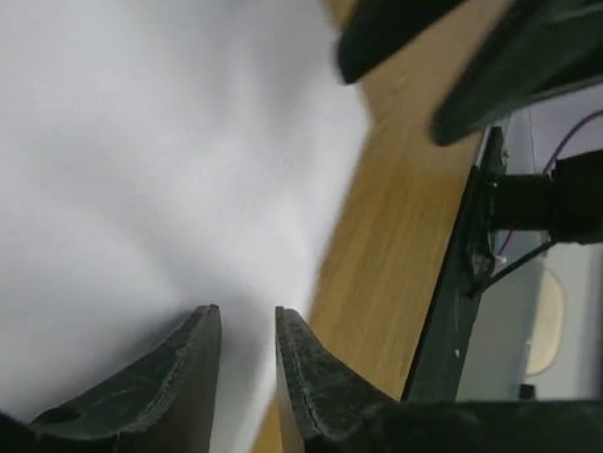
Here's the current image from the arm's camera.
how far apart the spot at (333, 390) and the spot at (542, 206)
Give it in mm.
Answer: 520 millimeters
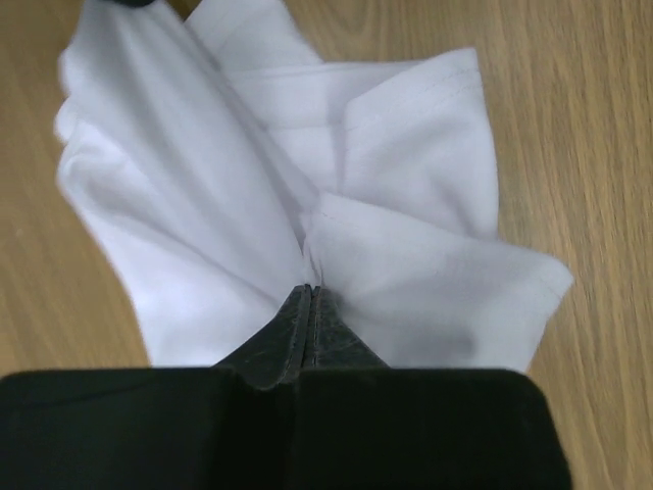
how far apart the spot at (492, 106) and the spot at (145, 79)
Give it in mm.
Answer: 144 millimeters
